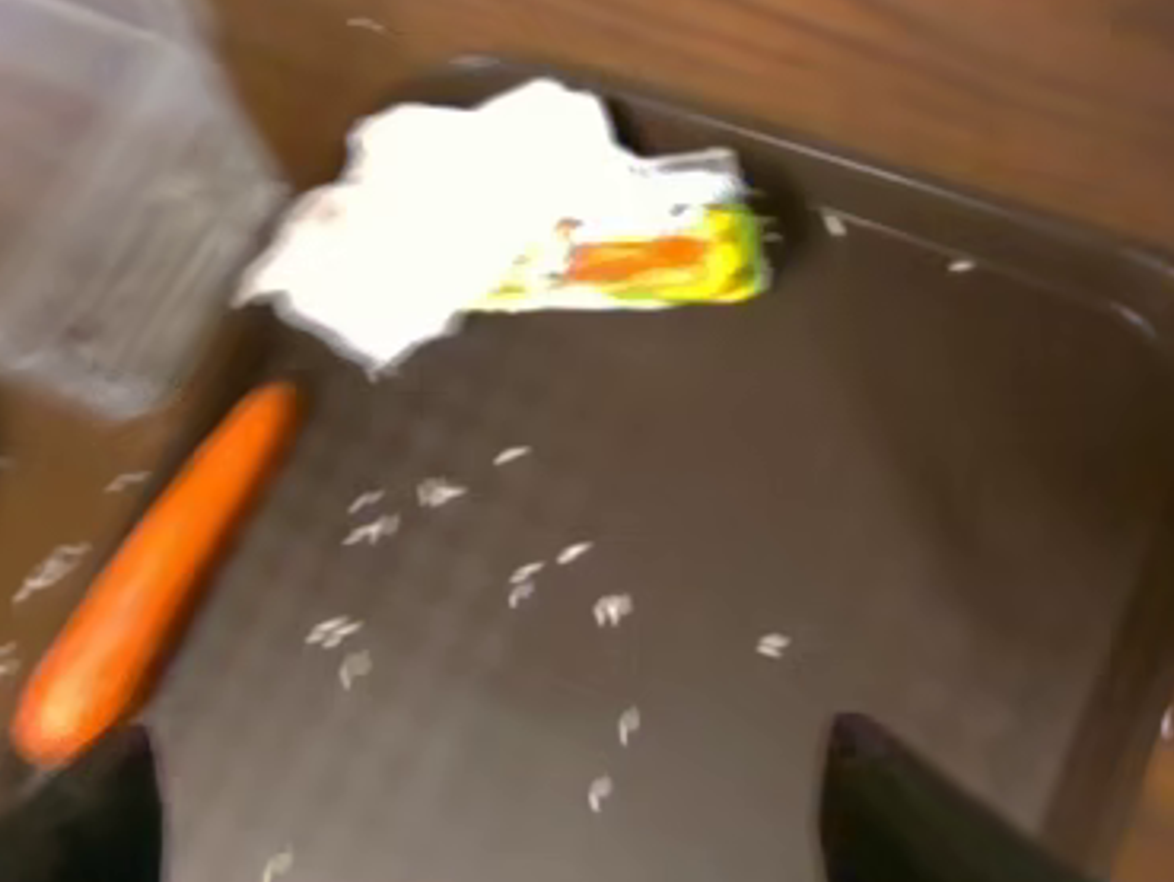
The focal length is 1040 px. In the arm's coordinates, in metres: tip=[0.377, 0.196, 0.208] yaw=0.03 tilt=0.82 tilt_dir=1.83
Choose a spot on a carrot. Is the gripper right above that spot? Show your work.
Carrot: pixel (93, 673)
Going straight down, the gripper lands at: (674, 814)
Offset right in the image ≈ -0.173 m
Offset up in the image ≈ 0.039 m
Image right, in the arm's axes = (cos(yaw), sin(yaw)) = (cos(0.03), sin(0.03)) = (1.000, 0.030)
Image up, in the arm's axes = (-sin(yaw), cos(yaw)) = (-0.030, 1.000)
Move = offset right * image right + offset up * image up = -0.173 * (1.000, 0.030) + 0.039 * (-0.030, 1.000) = (-0.174, 0.034) m
New position = tip + move = (0.377, 0.196) + (-0.174, 0.034) = (0.203, 0.230) m
Length of the move = sqrt((-0.174)^2 + 0.034^2) = 0.177 m
Lined up (within 0.02 m)? 0.177 >= 0.02, so no
